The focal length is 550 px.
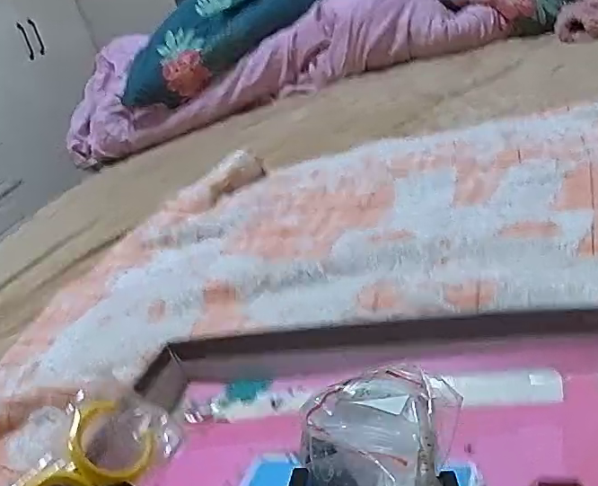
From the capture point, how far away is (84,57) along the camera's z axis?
2.738 metres

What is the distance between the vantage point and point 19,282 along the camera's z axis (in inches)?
35.61

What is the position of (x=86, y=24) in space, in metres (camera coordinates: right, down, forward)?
(-1.189, -1.248, 2.749)

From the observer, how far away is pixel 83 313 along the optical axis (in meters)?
0.613

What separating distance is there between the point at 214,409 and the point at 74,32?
9.570 feet

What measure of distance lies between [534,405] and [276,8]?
145.3 cm

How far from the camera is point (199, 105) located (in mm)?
1529

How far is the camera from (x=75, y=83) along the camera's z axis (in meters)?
2.686

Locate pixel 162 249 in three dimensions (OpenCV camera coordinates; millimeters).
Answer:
(-171, 4, 683)

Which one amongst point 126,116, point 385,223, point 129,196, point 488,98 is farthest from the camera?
point 126,116

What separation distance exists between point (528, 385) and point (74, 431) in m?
0.225

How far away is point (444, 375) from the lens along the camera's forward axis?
0.974 feet

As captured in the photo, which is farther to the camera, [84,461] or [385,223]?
[385,223]

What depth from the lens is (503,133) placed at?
63.5 cm

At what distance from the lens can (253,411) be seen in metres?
0.335

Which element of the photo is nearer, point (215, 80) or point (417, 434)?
point (417, 434)

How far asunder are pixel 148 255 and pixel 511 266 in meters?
0.461

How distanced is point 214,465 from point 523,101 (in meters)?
0.701

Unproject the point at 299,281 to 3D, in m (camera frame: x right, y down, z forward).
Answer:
(0.000, 0.032, 0.466)

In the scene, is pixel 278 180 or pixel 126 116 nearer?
pixel 278 180

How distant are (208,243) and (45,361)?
228mm

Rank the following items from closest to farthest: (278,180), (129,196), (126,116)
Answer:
(278,180)
(129,196)
(126,116)

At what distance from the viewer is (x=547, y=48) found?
3.546ft
